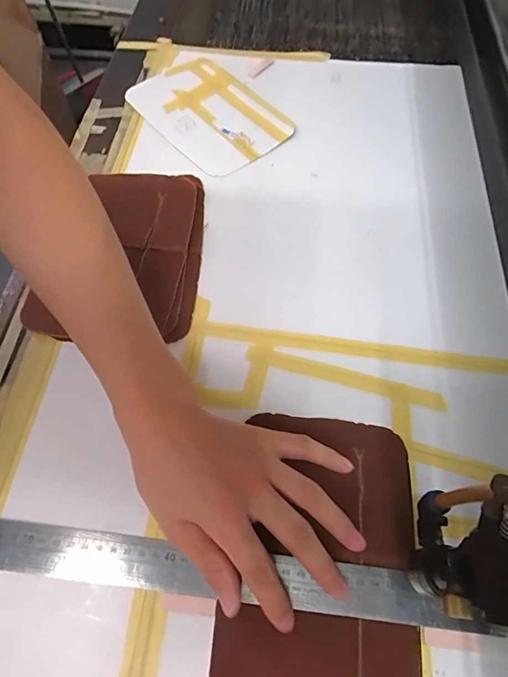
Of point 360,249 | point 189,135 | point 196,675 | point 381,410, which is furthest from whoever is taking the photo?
point 189,135

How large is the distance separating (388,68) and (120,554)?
630 millimetres

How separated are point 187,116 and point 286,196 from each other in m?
0.169

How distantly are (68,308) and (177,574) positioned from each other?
196mm

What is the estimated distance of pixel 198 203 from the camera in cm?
44.4

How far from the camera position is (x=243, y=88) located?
52.7 cm

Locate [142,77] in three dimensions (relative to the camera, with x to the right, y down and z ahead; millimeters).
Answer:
(-143, -334, 547)

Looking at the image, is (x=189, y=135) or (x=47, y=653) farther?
(x=189, y=135)

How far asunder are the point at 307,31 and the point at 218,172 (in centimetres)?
31.3

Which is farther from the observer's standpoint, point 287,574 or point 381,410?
point 381,410

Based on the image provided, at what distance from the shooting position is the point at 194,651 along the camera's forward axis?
0.894 feet

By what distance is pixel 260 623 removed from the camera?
0.915ft

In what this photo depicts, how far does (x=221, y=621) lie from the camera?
0.280 m

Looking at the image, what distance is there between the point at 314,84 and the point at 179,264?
327mm

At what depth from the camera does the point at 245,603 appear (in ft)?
0.928

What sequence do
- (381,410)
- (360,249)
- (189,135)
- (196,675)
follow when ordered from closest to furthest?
(196,675) → (381,410) → (360,249) → (189,135)

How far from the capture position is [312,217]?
0.448 metres

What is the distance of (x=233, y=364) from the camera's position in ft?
1.202

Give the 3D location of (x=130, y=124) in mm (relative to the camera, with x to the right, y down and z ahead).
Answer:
(-146, -254, 506)

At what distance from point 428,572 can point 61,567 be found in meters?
0.239

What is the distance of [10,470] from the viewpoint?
12.84 inches

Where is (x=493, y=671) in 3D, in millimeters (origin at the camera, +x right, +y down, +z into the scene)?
(150, 208, 266)

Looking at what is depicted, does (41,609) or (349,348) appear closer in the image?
(41,609)
